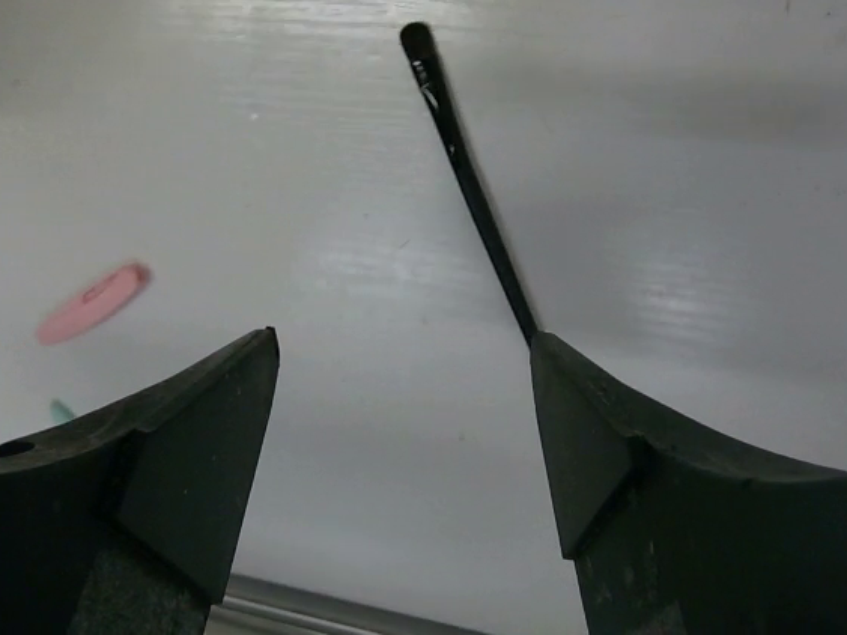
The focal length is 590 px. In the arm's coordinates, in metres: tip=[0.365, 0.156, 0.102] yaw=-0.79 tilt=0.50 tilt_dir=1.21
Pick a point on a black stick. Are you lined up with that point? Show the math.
Black stick: at (464, 169)
Spot straight below the gripper: (462, 229)
Gap right in the image ≈ 0.000 m
Gap up in the image ≈ 0.024 m
Image right, in the arm's axes = (cos(yaw), sin(yaw)) = (cos(-0.79), sin(-0.79)) = (0.704, -0.710)
Image up, in the arm's axes = (-sin(yaw), cos(yaw)) = (0.710, 0.704)
Move = gap right × image right + gap up × image up = 0.000 × (0.704, -0.710) + 0.024 × (0.710, 0.704) = (0.017, 0.017) m
Goal = tip + move = (0.365, 0.156) + (0.017, 0.017) = (0.382, 0.173) m
Length of the move = √(0.017² + 0.017²) = 0.024 m
Lined up (within 0.02 m)? 0.024 ≥ 0.02, so no
